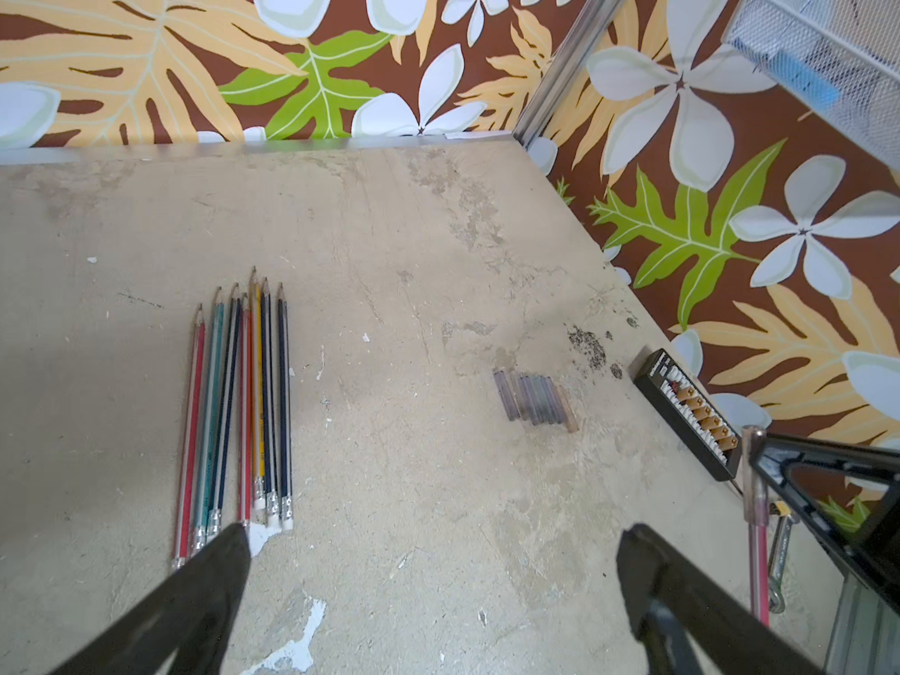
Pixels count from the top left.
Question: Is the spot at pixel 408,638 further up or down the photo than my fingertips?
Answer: Down.

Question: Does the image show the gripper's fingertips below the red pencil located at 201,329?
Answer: Yes.

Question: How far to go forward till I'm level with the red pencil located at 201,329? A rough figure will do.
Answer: Roughly 20 centimeters.

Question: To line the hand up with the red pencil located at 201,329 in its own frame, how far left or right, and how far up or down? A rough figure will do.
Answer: Left by 18 centimeters, then down by 4 centimeters.

